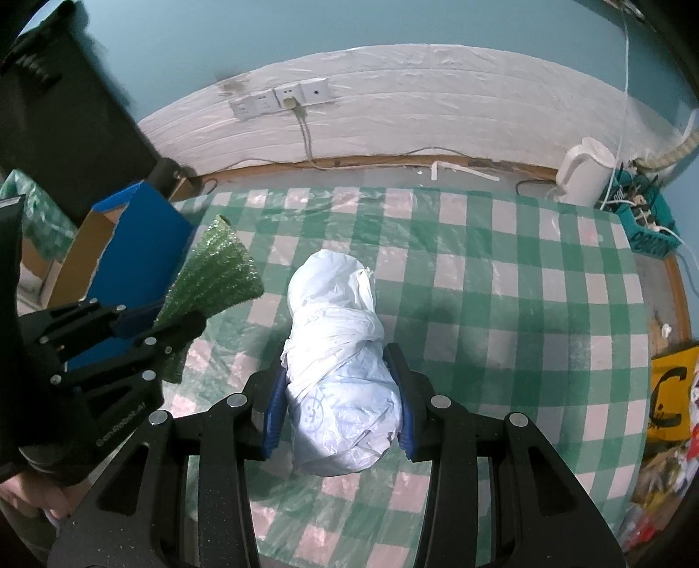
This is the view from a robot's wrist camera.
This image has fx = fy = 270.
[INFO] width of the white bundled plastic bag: 34 millimetres
